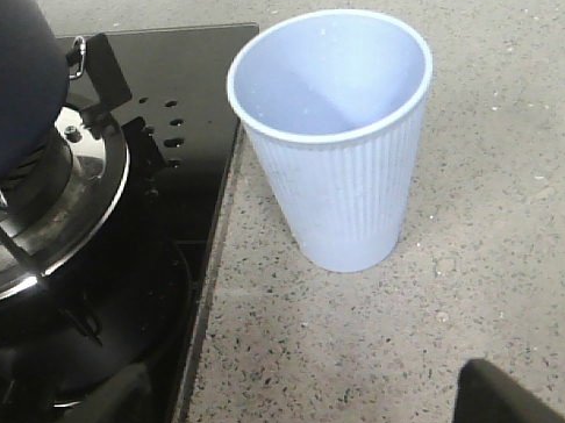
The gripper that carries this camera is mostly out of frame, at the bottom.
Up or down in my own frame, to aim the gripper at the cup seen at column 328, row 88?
up

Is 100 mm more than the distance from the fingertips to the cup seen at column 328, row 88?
no

